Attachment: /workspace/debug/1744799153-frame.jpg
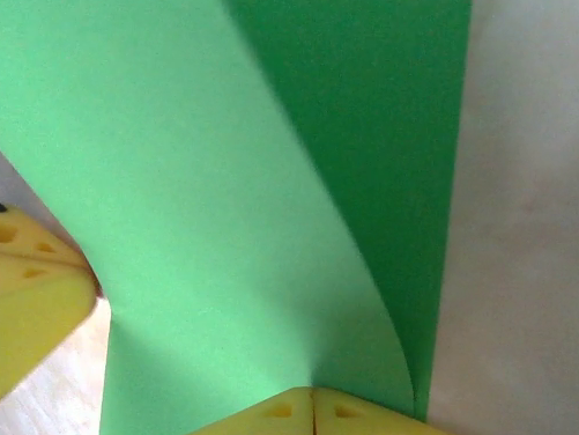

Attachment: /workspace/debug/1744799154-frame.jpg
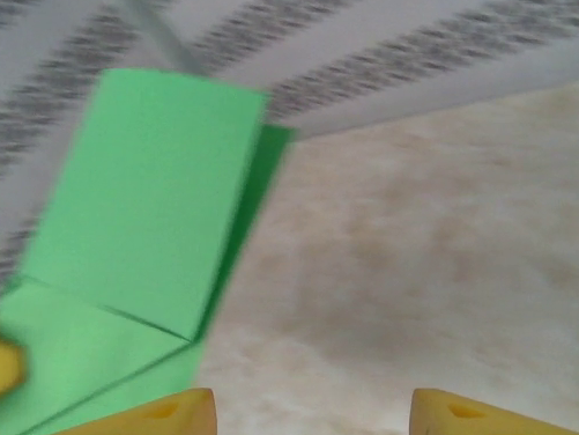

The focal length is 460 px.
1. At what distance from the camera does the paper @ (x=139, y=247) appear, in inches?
7.3 inches
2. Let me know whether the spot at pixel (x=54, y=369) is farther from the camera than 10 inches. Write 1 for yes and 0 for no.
0
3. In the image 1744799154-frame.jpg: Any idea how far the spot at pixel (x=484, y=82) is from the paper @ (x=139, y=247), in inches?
20.9 inches
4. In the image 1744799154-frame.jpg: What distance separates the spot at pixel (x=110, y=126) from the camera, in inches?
8.0 inches
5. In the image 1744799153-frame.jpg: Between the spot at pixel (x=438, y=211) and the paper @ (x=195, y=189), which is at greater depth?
The paper @ (x=195, y=189)
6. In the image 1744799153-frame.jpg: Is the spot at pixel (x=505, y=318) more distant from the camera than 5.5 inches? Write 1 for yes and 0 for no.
0
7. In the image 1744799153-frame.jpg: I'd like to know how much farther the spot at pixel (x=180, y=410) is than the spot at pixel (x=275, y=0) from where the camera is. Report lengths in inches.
2.3 inches
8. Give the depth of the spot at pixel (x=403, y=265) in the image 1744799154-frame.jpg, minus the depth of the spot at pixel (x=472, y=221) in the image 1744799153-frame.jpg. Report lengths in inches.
16.1 inches
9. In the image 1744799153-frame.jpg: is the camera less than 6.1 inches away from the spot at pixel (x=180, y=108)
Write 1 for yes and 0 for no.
1
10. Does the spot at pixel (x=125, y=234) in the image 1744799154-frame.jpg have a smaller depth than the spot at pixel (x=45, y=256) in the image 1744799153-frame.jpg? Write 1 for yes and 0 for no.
0
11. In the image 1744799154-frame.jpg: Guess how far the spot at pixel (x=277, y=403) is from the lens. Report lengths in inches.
17.8 inches
